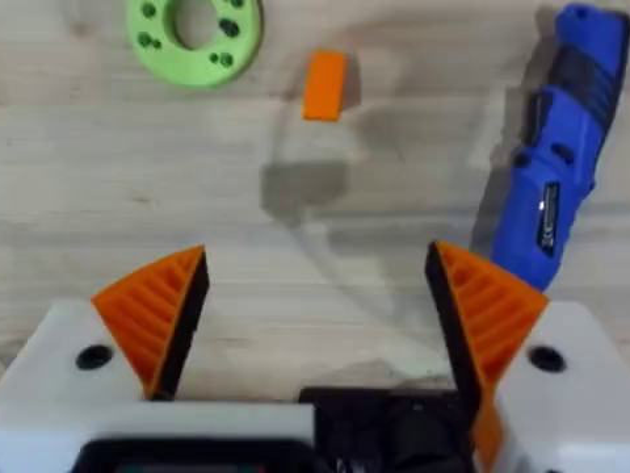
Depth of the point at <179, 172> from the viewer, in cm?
About 36.7 centimetres.
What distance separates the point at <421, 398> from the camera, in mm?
The camera is 403 millimetres from the point at <421, 398>.
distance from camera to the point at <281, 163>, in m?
About 0.360 metres.
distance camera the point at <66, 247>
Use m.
About 0.393 metres.
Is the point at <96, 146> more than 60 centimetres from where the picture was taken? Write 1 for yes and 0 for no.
0
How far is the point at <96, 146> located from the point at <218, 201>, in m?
It comes to 0.102 metres.
